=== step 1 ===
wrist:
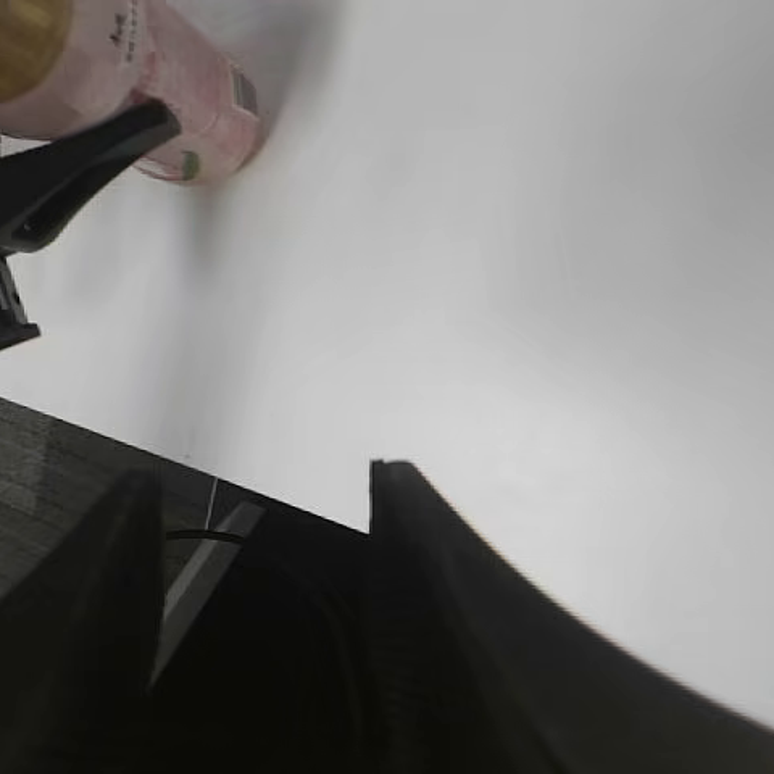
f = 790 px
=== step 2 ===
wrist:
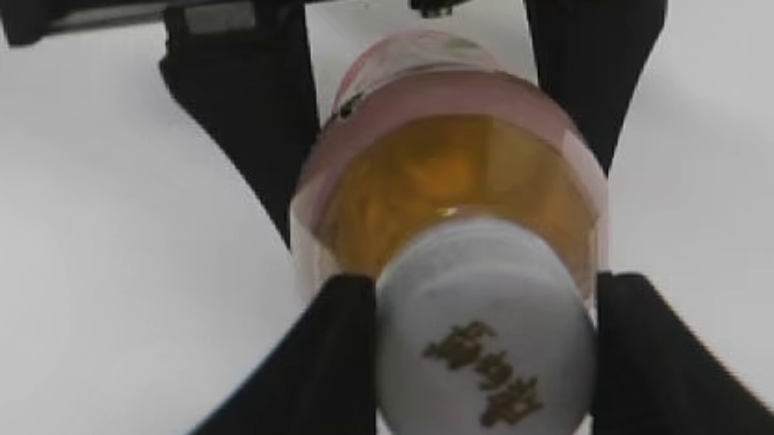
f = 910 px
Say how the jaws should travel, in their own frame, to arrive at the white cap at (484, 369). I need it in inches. Left by 0.0 inches, down by 0.1 inches, back by 0.1 inches
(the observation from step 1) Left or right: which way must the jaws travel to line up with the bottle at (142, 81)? Left
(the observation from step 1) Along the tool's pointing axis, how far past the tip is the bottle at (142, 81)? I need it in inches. 6.9 inches
